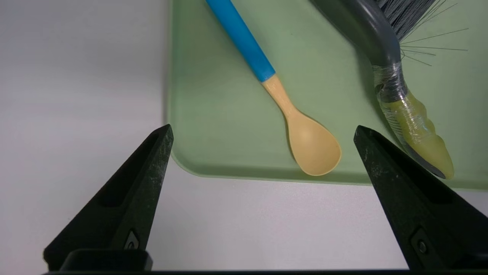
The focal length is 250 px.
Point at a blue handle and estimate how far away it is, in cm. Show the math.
Location: (256, 55)
Edge pixels: (233, 42), (249, 31)
Span in the image = √((249 − 233)² + (42 − 31)²) = 19 px
Actual span ≈ 1.4 cm
Depth = focal length × actual span ÷ span in the image = 250 × 1.4 ÷ 19 = 18.4 cm
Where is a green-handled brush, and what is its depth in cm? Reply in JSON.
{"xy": [358, 16], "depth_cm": 16.3}
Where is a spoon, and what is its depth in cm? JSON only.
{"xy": [314, 144], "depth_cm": 22.7}
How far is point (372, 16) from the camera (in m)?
0.160
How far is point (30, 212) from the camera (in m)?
0.228
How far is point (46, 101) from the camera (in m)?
0.197
